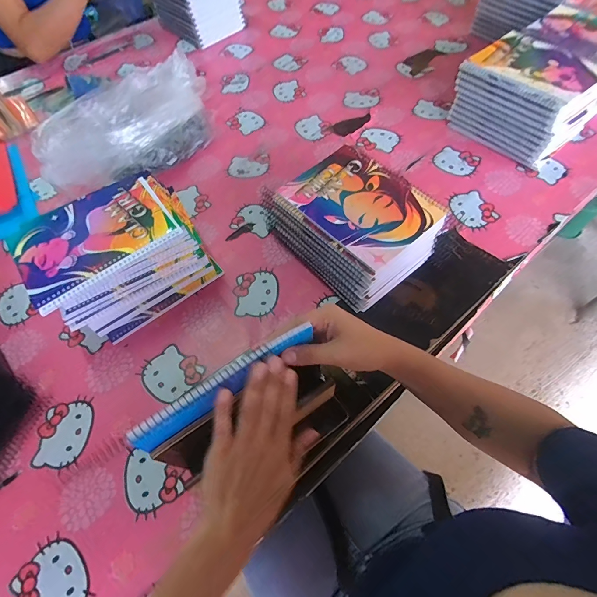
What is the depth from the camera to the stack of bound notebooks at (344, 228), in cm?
53.8
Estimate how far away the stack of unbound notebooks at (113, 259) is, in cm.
52.3
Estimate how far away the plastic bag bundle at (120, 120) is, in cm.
67.7
